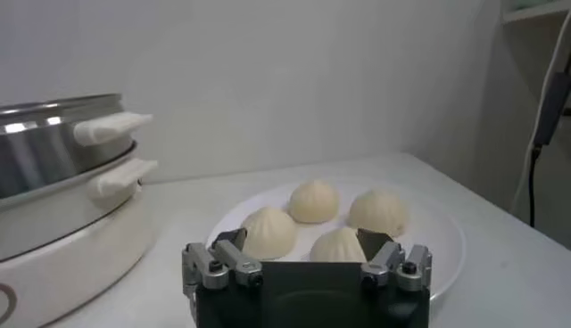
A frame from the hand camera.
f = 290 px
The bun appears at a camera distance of 431 millimetres.
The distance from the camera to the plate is 357 millimetres.
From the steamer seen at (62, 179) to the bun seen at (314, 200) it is 304 millimetres.
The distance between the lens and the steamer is 295 millimetres.
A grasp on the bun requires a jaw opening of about 75 millimetres.
